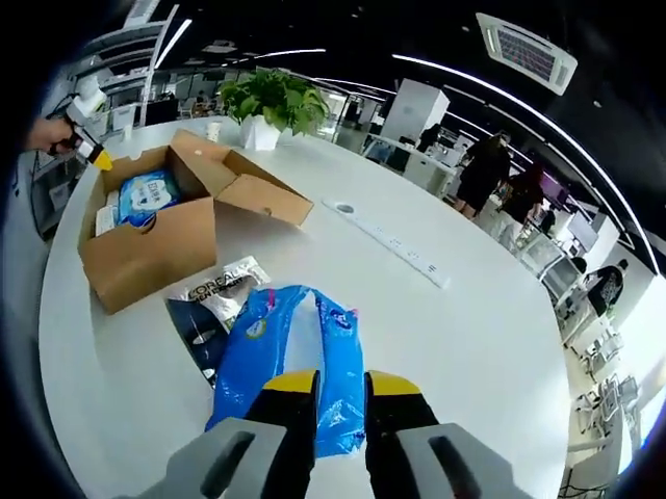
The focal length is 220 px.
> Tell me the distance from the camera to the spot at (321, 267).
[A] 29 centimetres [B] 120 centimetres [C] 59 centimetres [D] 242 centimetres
A
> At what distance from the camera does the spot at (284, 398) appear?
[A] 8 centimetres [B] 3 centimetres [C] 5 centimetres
A
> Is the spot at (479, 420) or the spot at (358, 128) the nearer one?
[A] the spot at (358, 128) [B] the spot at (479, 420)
B
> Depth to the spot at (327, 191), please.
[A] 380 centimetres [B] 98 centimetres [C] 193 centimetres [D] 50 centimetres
D
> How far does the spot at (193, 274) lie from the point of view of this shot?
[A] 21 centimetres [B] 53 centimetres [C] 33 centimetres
A
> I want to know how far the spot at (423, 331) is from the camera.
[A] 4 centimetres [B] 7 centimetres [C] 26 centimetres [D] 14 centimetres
C
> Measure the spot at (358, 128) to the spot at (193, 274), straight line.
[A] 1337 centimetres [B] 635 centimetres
B
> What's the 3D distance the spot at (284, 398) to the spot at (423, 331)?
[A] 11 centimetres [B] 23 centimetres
B
